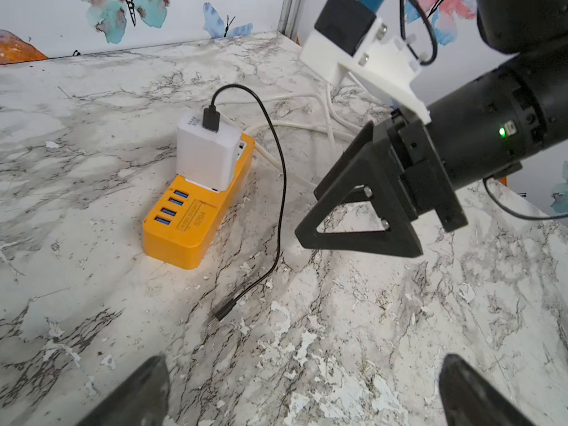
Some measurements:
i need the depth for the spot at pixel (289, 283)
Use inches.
11.3 inches

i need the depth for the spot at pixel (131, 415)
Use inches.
3.3 inches

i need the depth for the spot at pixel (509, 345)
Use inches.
12.3 inches

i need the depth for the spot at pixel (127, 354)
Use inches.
8.6 inches

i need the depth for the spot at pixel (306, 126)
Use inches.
17.9 inches

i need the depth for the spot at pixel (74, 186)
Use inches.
11.3 inches

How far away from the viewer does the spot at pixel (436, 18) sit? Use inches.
21.0 inches

